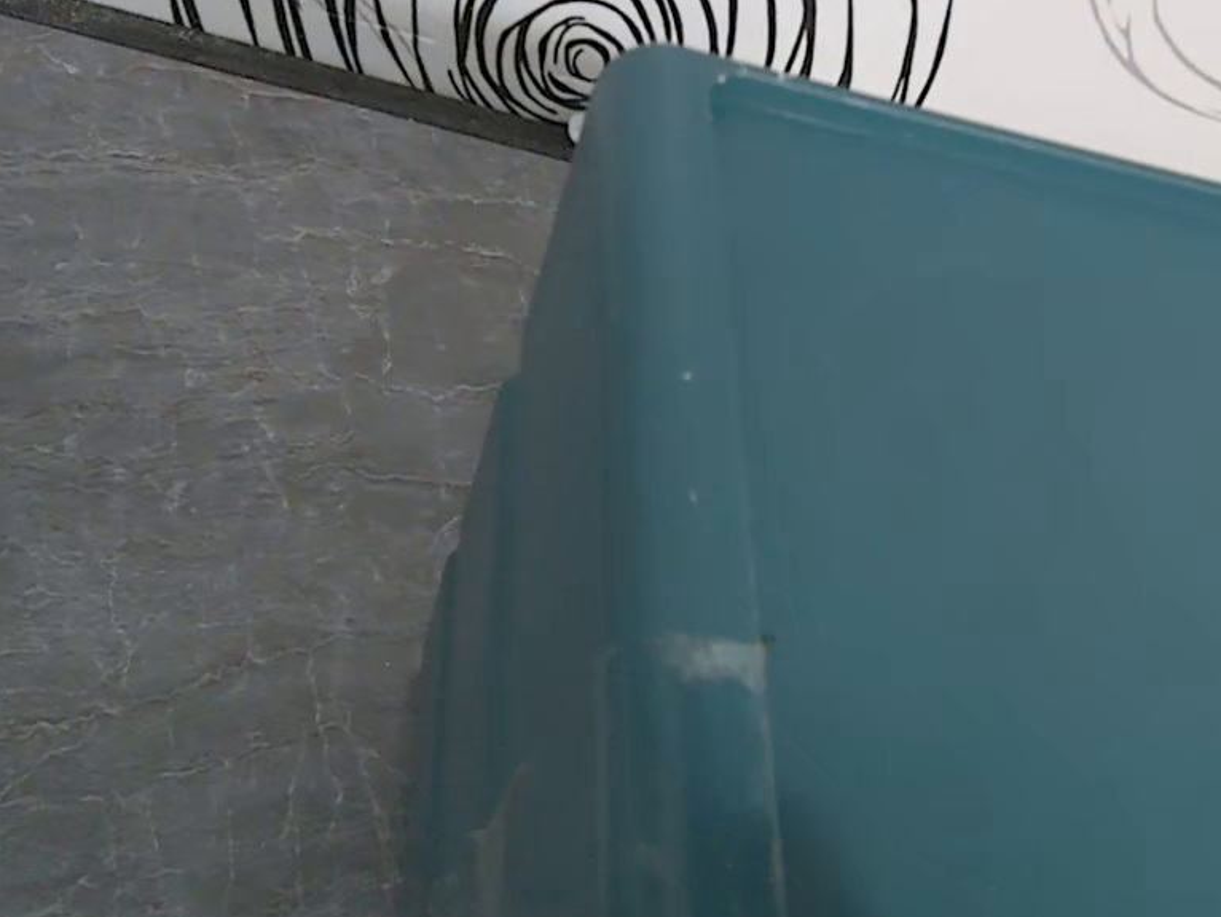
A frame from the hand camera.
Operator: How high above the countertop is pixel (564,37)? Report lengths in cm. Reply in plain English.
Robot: Its height is 1.9 centimetres.
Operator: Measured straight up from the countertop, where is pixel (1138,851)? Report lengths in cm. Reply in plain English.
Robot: Its height is 22.2 centimetres.
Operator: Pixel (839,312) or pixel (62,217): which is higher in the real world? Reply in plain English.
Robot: Pixel (839,312) is higher.
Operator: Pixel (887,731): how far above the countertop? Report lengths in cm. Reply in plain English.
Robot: It's 22.4 centimetres up.
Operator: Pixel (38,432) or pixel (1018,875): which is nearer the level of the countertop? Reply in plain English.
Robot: It's pixel (38,432).
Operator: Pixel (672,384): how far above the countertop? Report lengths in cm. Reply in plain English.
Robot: Its height is 23.1 centimetres.
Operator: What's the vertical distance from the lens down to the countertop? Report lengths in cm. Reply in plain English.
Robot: The camera is at 32.0 centimetres.
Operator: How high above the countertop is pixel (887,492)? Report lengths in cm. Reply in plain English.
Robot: Its height is 22.3 centimetres.
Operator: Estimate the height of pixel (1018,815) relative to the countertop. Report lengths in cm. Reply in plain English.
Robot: Its height is 22.3 centimetres.
